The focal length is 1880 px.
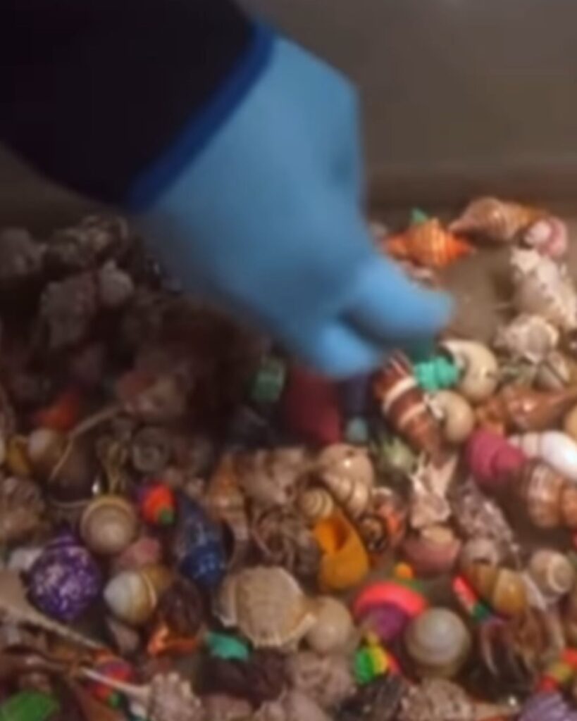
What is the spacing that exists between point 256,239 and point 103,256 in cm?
50

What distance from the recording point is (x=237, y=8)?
0.52 metres

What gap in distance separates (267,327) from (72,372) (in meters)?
0.45

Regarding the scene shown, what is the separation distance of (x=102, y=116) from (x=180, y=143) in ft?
0.07

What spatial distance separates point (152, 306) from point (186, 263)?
461 millimetres

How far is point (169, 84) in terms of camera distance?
0.50 m

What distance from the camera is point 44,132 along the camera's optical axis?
0.51 m

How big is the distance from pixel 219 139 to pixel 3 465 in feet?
1.57

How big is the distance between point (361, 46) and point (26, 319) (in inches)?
9.1

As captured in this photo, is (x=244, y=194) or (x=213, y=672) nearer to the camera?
(x=244, y=194)

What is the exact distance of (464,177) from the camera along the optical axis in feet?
3.43

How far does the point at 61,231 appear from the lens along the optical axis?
1.03m

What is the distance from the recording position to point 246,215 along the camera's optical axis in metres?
0.51

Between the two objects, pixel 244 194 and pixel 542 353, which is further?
pixel 542 353

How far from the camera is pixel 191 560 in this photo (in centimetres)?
90

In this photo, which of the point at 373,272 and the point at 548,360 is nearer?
the point at 373,272

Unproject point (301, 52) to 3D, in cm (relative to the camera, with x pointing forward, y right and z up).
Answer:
(53, 0, 9)

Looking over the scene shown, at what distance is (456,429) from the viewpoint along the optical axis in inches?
37.7

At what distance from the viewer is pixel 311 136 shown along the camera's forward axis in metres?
0.51

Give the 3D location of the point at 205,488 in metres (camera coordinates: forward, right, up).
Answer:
(0.94, -0.04, -0.06)

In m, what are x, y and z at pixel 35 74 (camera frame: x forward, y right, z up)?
(0.50, -0.07, 0.08)
